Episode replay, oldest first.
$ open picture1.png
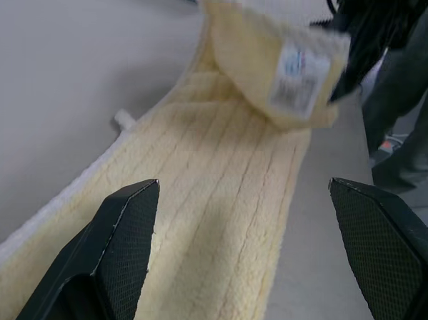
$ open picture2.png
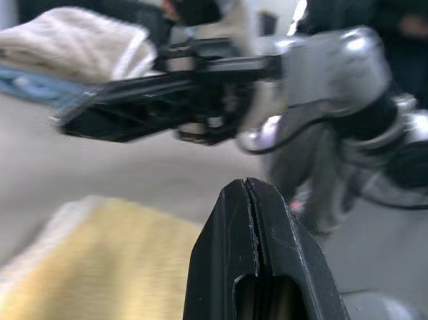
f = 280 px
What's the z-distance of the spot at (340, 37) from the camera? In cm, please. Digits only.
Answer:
21
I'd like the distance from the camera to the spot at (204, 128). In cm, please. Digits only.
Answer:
17
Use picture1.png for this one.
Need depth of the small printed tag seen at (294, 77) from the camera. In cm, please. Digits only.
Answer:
15
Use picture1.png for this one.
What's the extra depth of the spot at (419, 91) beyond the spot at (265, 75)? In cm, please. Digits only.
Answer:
66
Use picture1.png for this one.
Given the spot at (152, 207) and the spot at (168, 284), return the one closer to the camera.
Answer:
spot at (152, 207)
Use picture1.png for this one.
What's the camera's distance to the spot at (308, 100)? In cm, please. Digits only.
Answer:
15
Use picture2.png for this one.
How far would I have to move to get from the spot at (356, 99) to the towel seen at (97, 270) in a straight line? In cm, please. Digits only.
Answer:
23
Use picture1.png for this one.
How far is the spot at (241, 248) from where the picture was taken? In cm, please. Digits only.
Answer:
15
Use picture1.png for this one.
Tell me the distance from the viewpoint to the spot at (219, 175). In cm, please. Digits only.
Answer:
18
